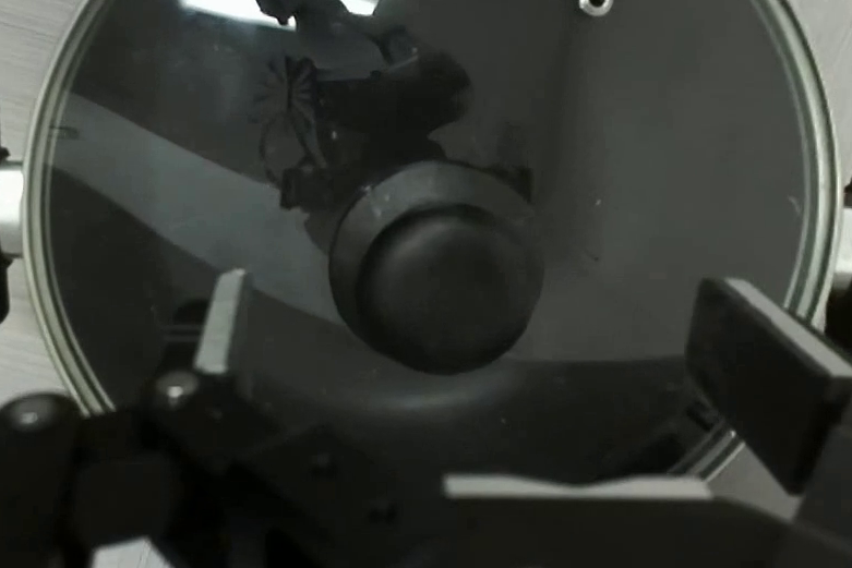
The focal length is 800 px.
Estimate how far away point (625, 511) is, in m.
0.094
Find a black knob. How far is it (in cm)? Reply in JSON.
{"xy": [435, 269], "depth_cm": 19.9}
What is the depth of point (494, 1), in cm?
22.2
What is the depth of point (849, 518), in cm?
8.4
